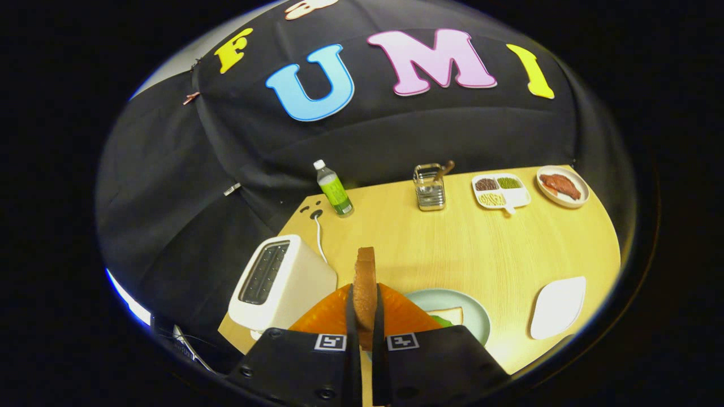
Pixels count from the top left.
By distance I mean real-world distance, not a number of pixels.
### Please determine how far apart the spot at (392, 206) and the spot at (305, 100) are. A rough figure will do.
approximately 53 centimeters

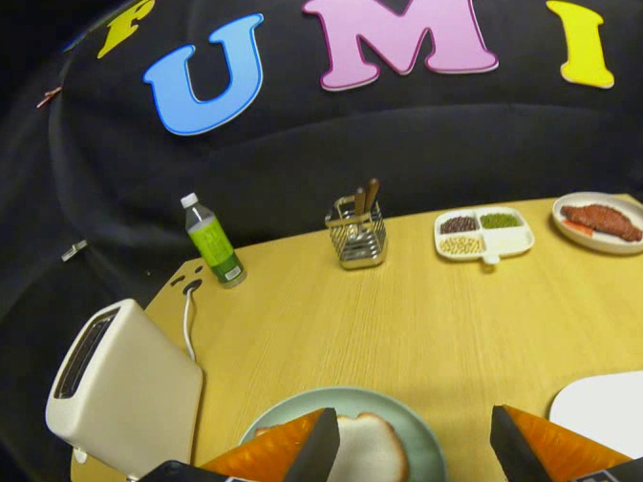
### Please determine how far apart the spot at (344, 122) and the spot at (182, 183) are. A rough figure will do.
approximately 45 centimeters

